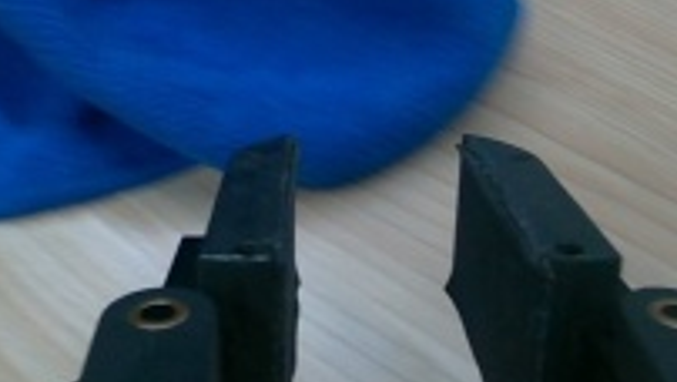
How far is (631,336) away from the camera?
0.068m

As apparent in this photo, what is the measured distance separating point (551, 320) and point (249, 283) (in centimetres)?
3.0

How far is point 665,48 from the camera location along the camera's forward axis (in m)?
0.183

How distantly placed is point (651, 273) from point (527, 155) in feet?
0.228

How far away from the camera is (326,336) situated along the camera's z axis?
0.141 meters

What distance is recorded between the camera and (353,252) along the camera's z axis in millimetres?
150

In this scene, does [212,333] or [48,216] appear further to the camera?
[48,216]

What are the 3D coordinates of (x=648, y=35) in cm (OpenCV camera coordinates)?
(7.9, -4.0, 18.5)

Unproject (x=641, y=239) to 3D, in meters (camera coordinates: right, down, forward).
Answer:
(0.063, 0.010, 0.154)

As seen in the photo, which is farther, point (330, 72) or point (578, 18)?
point (578, 18)

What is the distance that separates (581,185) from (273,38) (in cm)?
7.7

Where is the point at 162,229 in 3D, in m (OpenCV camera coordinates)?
(-0.037, 0.008, 0.152)

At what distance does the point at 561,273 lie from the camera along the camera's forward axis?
2.86 inches

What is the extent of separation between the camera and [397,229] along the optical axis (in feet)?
0.504

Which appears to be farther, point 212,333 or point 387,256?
point 387,256

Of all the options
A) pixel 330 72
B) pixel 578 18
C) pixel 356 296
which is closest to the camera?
pixel 356 296

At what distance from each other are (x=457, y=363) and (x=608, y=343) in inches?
2.67

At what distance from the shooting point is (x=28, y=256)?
148 millimetres

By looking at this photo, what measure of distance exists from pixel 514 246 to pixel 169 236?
0.297 feet

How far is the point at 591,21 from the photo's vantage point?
187 mm

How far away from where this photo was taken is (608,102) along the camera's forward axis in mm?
173

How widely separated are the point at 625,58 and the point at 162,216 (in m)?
0.118

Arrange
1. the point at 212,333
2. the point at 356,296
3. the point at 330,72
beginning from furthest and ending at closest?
the point at 330,72
the point at 356,296
the point at 212,333
